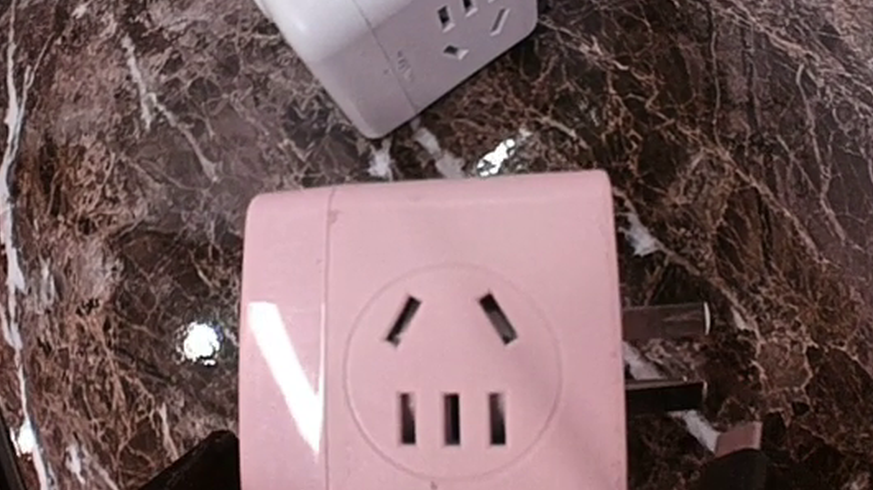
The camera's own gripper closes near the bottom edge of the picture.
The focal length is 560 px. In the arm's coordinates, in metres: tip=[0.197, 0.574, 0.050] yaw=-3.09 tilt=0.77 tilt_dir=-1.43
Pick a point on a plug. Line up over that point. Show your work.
Plug: pixel (439, 369)
Going straight down, the gripper lands at: (490, 474)
Offset right in the picture ≈ -0.005 m
Offset up in the picture ≈ 0.020 m
Picture right, in the arm's axes = (cos(yaw), sin(yaw)) = (cos(-3.09), sin(-3.09)) = (-0.999, -0.052)
Picture up, in the arm's axes = (-sin(yaw), cos(yaw)) = (0.052, -0.999)
Move = offset right × picture right + offset up × picture up = -0.005 × (-0.999, -0.052) + 0.020 × (0.052, -0.999) = (0.006, -0.020) m
Target = tip + move = (0.197, 0.574) + (0.006, -0.020) = (0.203, 0.554) m
Length of the move = √(0.006² + (-0.020)²) = 0.021 m
Lined up already (within 0.02 m)? 0.021 ≥ 0.02, so no
